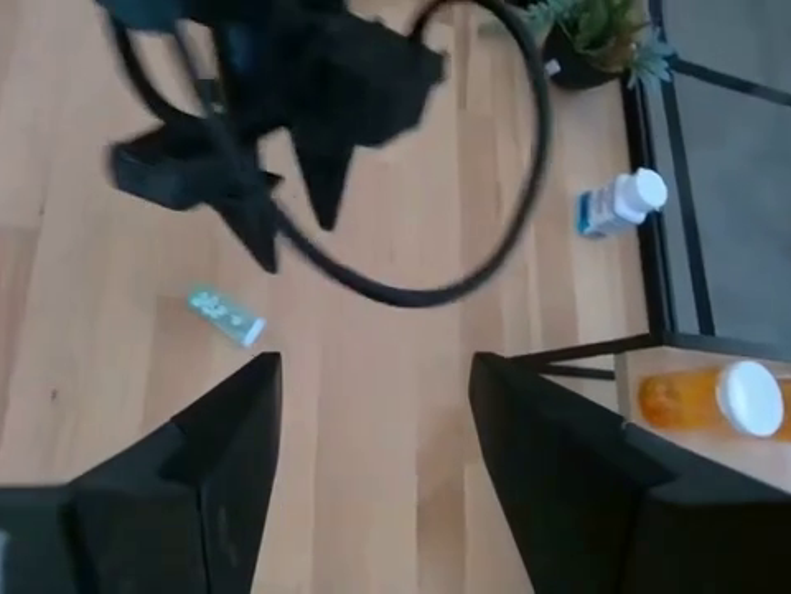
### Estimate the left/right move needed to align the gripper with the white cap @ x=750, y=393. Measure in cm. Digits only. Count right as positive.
25.0

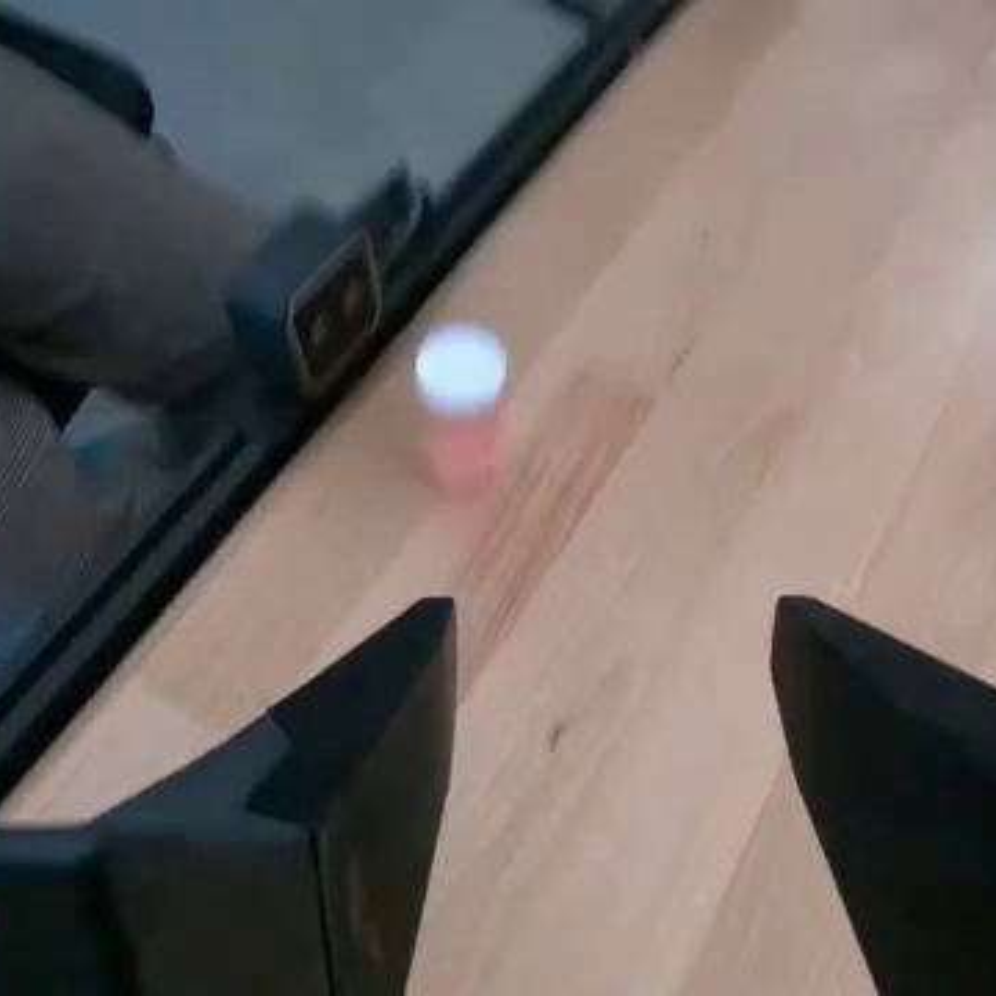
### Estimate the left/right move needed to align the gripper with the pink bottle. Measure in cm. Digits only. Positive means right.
-3.4

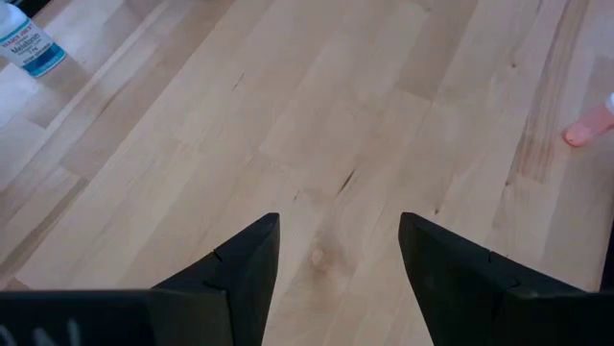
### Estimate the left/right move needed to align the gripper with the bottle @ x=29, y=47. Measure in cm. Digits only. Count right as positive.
-33.3

